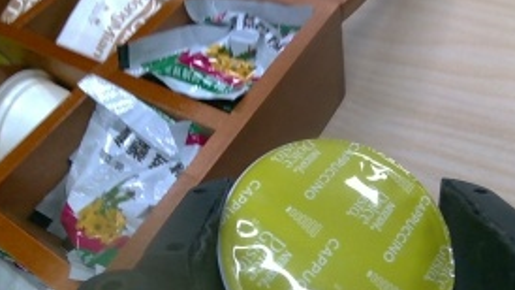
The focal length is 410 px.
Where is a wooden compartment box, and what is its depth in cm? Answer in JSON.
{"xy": [282, 113], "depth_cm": 15.0}
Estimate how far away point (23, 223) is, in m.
0.135
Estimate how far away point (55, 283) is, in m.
0.110
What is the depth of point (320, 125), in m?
0.185
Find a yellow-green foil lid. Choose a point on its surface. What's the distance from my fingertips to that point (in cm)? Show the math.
Where the fingertips would meet: at (332, 208), depth ≈ 11.2 cm
Yellow-green foil lid: at (335, 255), depth ≈ 8.3 cm
Ahead = object depth - fingertip depth = 8.3 - 11.2 = -2.9 cm
Right of the fingertips ≈ -0.2 cm
Down from the fingertips ≈ 0.8 cm
Distance = sqrt(ahead^2 + right^2 + down^2) = sqrt((-2.9)^2 + (-0.2)^2 + 0.8^2) = 3.0 cm
